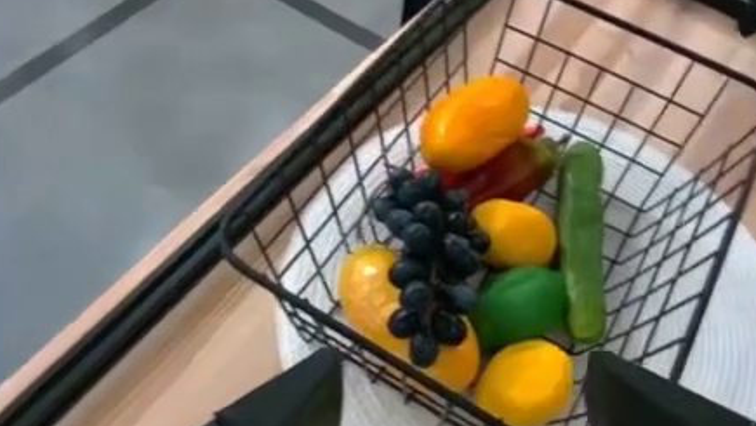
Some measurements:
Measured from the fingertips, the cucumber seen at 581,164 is 35.0 cm away.
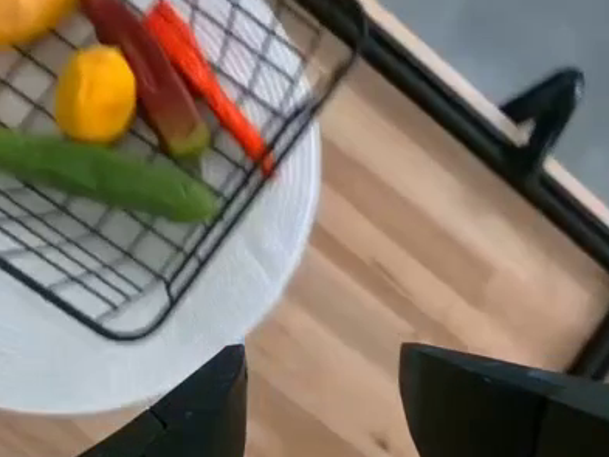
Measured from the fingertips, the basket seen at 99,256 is 29.9 cm away.
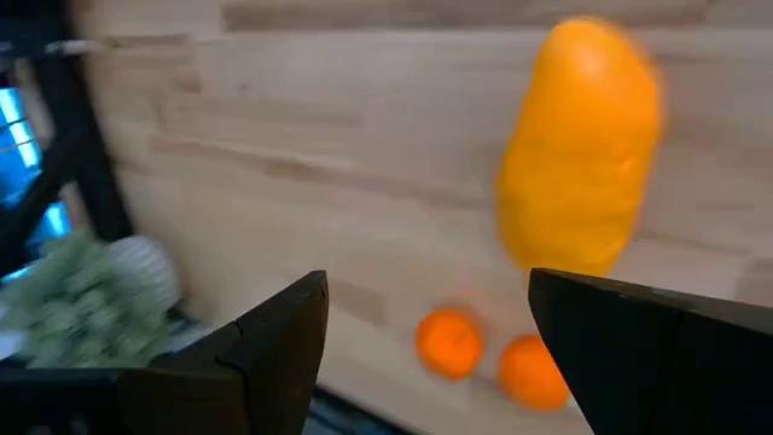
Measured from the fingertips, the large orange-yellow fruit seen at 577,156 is 8.0 cm away.
